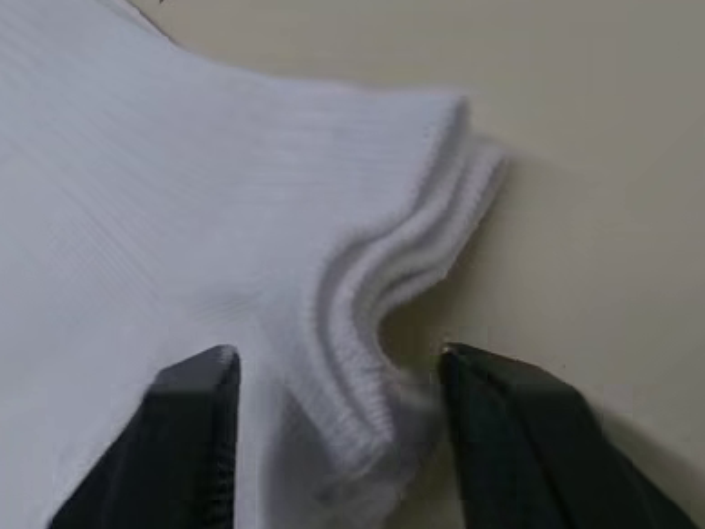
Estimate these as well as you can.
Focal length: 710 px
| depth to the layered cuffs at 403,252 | 10 cm. |
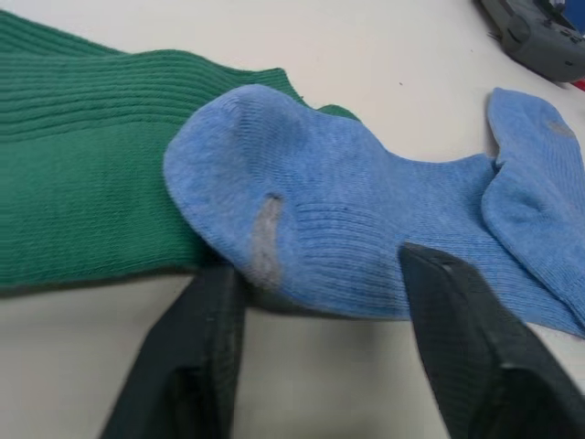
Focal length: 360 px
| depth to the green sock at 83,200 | 9 cm. |
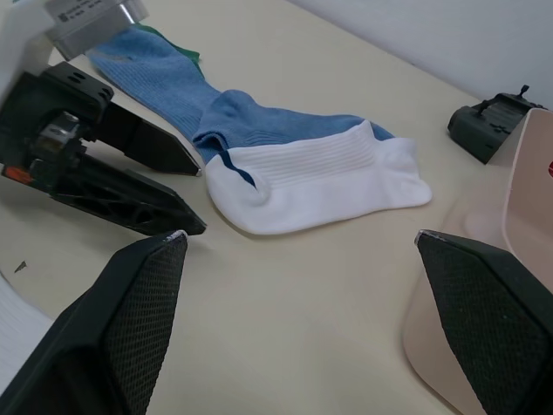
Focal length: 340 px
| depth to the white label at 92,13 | 15 cm. |
